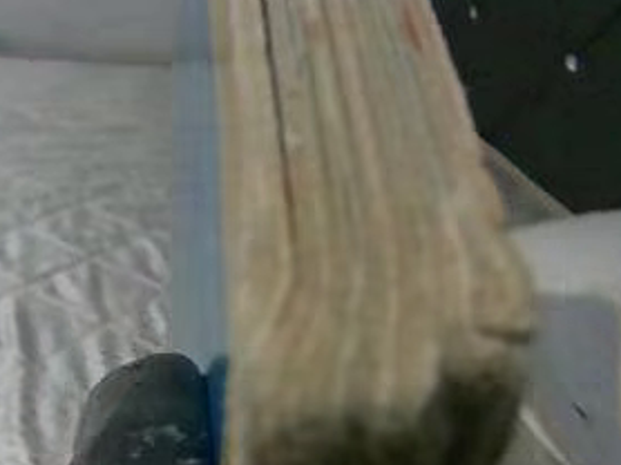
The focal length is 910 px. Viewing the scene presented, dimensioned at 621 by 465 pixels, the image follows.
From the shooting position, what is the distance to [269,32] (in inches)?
3.13

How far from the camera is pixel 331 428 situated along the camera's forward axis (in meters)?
0.061

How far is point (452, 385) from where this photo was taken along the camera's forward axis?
0.063 m

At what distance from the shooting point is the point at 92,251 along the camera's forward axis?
2.993 ft

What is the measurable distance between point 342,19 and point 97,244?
2.856ft

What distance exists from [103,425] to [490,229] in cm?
3.7

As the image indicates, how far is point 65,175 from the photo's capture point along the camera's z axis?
1.058 m

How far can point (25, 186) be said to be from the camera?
1.015 m

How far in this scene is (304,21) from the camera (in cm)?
8.1

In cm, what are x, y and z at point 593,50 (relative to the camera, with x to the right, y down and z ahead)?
(33.9, -21.7, 120.3)

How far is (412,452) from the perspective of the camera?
0.063 meters

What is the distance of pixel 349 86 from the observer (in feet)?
0.253

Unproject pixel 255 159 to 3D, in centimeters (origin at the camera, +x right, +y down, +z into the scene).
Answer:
(-0.4, -0.5, 7.1)

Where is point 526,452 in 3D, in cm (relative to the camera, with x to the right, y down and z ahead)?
(17.8, 18.5, 77.0)
